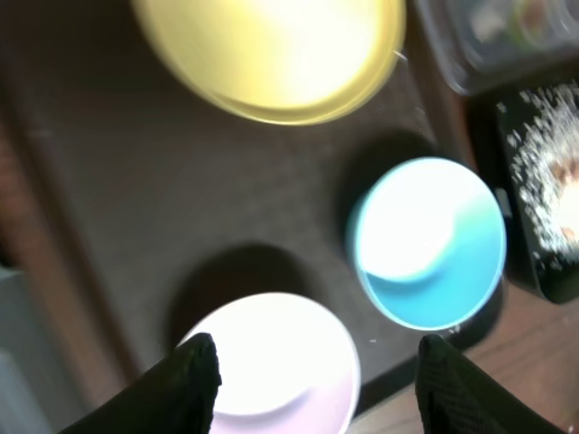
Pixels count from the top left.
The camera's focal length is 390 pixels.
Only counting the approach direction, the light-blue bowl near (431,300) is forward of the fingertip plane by 174 millimeters.
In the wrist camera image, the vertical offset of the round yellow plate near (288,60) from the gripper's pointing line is 49 millimeters up.
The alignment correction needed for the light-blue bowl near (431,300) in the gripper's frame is 93 millimeters to the right and 120 millimeters down.
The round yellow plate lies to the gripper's left.
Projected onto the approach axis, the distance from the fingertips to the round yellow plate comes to 235 millimeters.
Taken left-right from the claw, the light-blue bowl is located 93 millimeters to the right.
